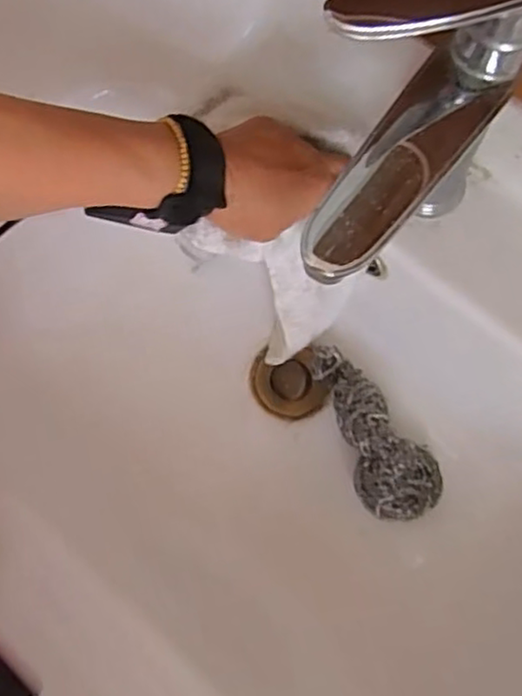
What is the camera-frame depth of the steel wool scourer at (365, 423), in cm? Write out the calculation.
Edge pixels: (312, 347), (433, 508)
True size parallel to the image plane: about 15.2 cm
Apparent size = sqrt((433 - 312)^2 + (508 - 347)^2) = 201 px
Focal length: about 690 px
Distance = focal length * true size / apparent size = 690 * 15.2 / 201 = 52.2 cm
